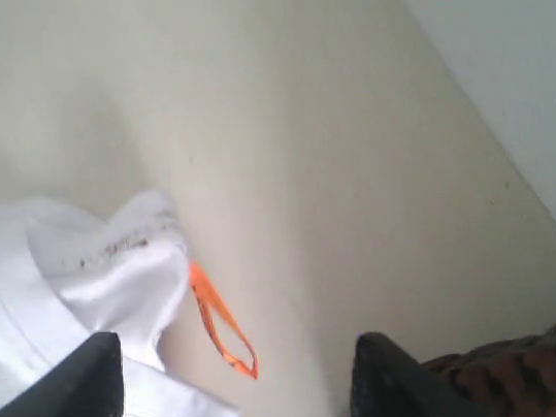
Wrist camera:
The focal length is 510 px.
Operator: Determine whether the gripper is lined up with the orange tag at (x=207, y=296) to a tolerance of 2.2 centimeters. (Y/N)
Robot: N
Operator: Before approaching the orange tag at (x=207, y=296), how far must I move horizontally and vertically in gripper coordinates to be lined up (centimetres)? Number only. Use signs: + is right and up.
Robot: -1.2, -4.2
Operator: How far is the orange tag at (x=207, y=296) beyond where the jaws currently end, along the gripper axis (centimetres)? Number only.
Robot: 11.2
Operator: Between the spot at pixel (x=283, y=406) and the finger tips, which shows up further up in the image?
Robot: the finger tips
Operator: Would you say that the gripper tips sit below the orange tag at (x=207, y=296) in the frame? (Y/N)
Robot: Y
